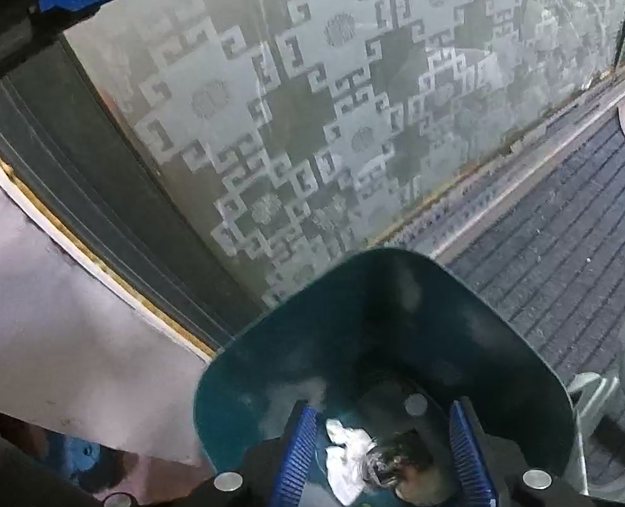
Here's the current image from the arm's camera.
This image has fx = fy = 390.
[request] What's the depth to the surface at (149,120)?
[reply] 0.224 meters
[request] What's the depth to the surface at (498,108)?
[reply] 0.453 meters
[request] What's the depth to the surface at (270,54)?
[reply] 0.245 meters
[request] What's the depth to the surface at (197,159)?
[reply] 0.264 meters
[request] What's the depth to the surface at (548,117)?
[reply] 0.550 meters
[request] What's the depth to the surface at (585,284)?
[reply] 0.501 meters
